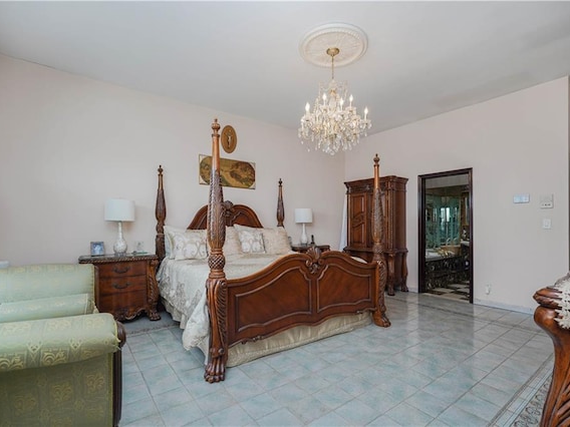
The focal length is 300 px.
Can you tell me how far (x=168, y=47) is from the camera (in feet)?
10.1

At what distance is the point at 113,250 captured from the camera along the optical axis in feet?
12.6

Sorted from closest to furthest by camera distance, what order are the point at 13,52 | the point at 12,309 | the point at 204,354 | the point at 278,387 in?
1. the point at 12,309
2. the point at 278,387
3. the point at 204,354
4. the point at 13,52

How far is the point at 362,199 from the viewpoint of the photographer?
5.55 m

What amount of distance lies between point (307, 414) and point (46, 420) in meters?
1.34

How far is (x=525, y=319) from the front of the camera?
3621 mm

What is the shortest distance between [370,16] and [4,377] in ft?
10.6

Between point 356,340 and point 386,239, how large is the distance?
2.43 m

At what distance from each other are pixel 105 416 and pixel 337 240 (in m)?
5.21

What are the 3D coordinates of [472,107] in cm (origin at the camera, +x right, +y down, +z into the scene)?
(281, -159, 446)

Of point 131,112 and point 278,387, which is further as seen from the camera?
point 131,112

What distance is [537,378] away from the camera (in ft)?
7.33

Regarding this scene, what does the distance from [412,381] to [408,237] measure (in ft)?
11.3

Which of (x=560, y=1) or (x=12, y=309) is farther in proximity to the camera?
(x=560, y=1)

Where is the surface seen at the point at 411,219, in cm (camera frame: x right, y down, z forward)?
(225, 10, 529)

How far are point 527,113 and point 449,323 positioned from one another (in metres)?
2.91

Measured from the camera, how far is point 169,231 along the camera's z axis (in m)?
4.04

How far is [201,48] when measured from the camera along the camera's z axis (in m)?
3.08

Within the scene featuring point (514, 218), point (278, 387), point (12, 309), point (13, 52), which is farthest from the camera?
point (514, 218)

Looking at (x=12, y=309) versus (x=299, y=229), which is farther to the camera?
(x=299, y=229)

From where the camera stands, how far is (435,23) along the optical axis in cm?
260

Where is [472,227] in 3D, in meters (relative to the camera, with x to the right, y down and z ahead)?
(2.82, 0.21, 4.48)

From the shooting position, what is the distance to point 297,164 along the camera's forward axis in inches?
226
